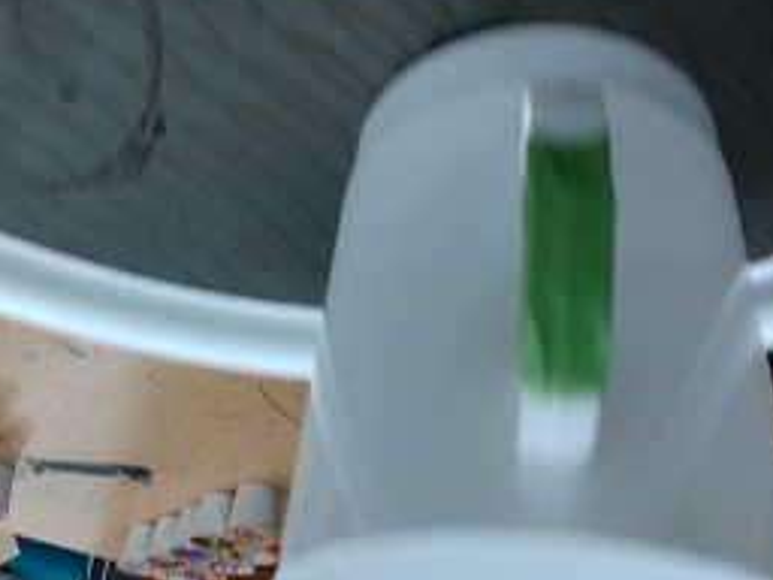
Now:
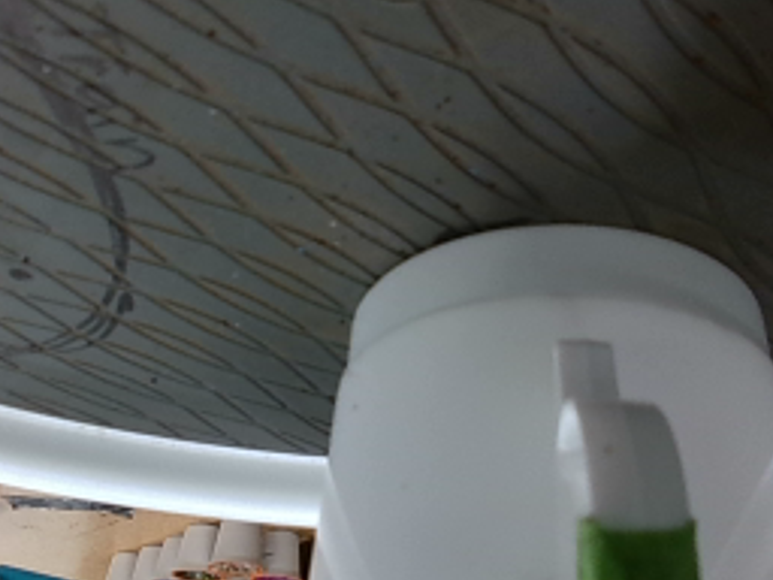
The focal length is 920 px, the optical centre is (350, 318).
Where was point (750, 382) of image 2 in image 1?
[698, 156]
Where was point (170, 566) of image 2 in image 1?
[187, 533]
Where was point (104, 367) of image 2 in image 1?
[137, 203]
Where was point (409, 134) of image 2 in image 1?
out of view
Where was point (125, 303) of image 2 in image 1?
[158, 128]
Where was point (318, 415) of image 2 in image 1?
[328, 259]
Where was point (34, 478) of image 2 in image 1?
[73, 319]
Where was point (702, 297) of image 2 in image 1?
[659, 87]
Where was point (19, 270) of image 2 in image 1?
[68, 90]
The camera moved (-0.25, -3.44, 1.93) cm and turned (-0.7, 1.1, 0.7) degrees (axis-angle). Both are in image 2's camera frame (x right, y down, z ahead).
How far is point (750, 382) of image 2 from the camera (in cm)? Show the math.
Match in image 1: (698, 156)
Lens distortion: small
Corrected for the turn = (698, 156) rotated by (0.7, -1.1, -0.7) degrees = (677, 141)
Shift in y = 141 − 382 = -241 px
Pixels from centre = 141 − 318 = -177 px
Depth = (focal length × move down − pixels from centre × move ahead) / shift = (920 × (-3.44) − (-177) × 1.93) / (-241) = (-3164.8 − (-341.61)) / (-241) = -2823.19 / (-241) = 11.7 cm
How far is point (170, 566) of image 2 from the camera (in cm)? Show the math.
Match in image 1: (187, 533)
Lens distortion: small
Corrected for the turn = (187, 533) rotated by (0.7, -1.1, -0.7) degrees = (172, 524)
Shift in y = 524 − 566 = -42 px
Pixels from centre = 524 − 318 = 206 px
Depth = (focal length × move down − pixels from centre × move ahead) / shift = (920 × (-3.44) − 206 × 1.93) / (-42) = (-3164.8 − 397.58) / (-42) = -3562.38 / (-42) = 84.8 cm
